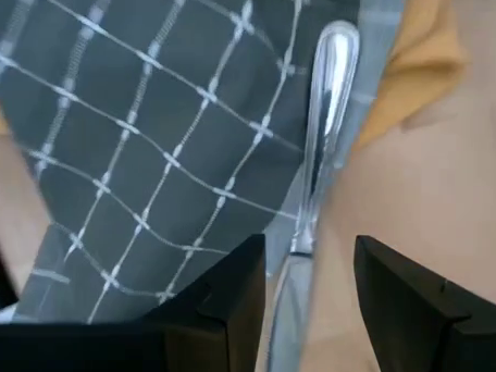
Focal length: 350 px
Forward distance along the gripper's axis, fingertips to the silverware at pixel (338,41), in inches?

3.1 in.

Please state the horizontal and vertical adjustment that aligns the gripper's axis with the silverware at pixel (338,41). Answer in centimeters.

1.5 cm right, 6.2 cm up.

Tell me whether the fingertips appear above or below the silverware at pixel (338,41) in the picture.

Below.

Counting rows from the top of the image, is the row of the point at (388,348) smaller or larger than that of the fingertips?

Larger.

